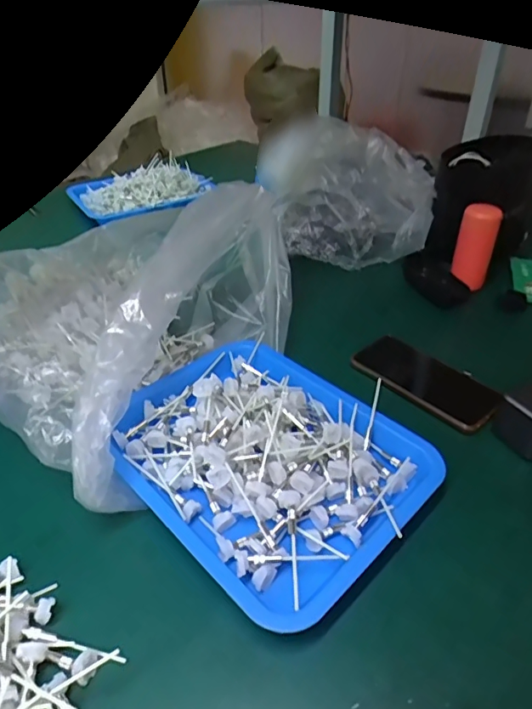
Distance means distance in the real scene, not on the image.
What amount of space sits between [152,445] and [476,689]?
0.315 meters

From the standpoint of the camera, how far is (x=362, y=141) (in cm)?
82.1

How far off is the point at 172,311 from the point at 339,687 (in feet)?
1.146

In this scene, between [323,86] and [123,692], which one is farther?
[323,86]

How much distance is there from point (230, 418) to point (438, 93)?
1.923 meters

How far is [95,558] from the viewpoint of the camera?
15.79 inches

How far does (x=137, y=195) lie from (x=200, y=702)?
906 mm

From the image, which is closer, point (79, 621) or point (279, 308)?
point (79, 621)

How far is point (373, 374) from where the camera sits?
56.8cm

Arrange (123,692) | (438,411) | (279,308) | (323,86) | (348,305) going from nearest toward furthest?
(123,692) → (438,411) → (279,308) → (348,305) → (323,86)

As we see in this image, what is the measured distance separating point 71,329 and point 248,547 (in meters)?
0.315

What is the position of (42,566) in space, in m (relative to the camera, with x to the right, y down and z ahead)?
(-0.182, 0.173, 0.394)

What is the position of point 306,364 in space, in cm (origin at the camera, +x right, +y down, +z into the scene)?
(6.9, 1.7, 82.6)

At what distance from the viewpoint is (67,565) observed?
393 millimetres

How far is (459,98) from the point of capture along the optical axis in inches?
68.04

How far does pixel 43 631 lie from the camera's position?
34.3cm

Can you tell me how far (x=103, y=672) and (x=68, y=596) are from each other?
0.220 feet

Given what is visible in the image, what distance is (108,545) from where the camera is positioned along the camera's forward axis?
0.413 metres

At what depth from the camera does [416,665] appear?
33.2 centimetres

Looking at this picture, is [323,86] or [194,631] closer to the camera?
[194,631]

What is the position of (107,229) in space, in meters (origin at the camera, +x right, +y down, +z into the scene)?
(-0.212, -0.166, 0.648)

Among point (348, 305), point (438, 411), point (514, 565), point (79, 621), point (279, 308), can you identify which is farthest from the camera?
point (348, 305)

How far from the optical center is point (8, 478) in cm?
45.9
